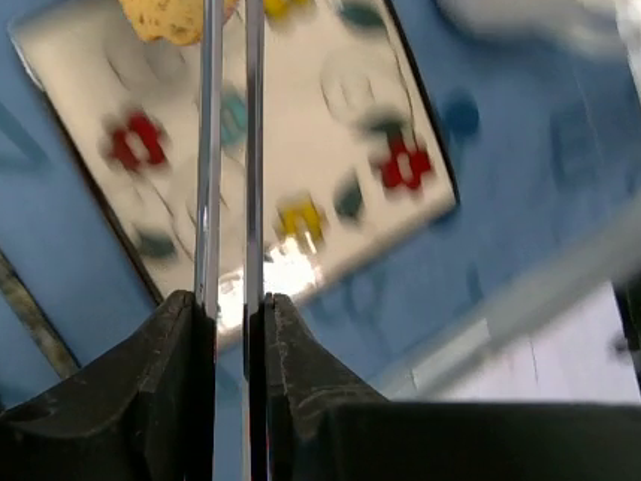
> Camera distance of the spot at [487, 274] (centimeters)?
~45.3 cm
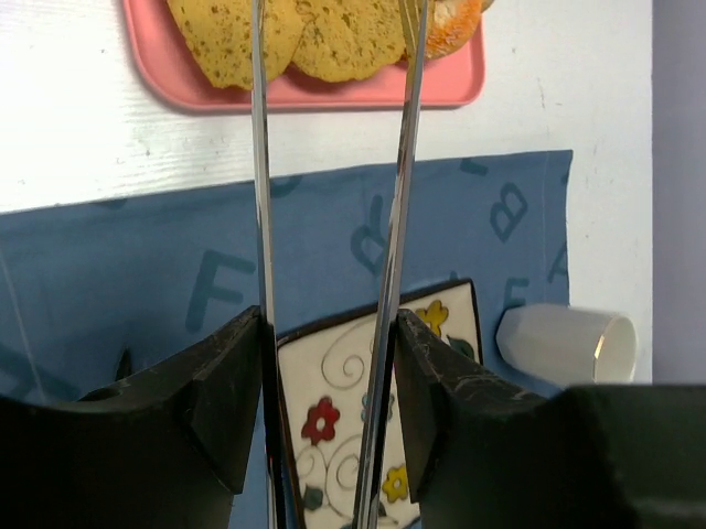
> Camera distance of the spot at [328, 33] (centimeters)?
~28.7 cm
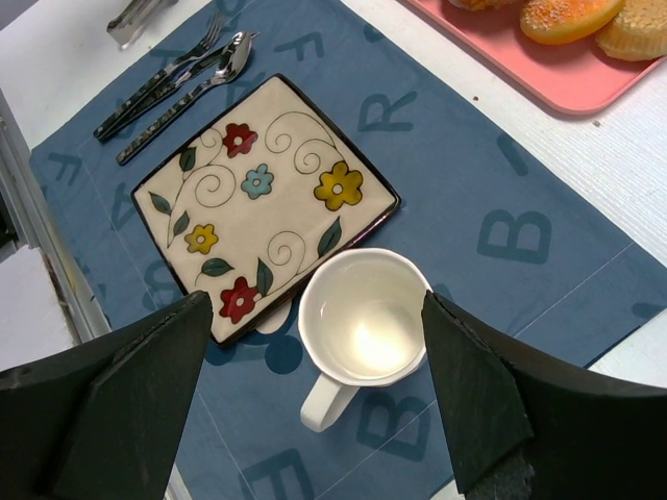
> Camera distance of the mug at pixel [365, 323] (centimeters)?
~27.3 cm
